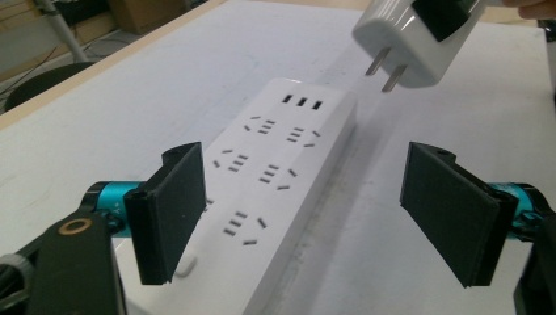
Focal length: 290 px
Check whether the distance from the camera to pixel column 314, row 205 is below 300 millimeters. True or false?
true
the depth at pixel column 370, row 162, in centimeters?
23.1 centimeters
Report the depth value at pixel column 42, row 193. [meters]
0.241 meters
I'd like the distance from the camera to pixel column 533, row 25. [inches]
14.4 inches
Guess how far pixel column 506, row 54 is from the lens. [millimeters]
325 millimeters
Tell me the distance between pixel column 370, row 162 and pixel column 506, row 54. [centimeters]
24.4 centimeters
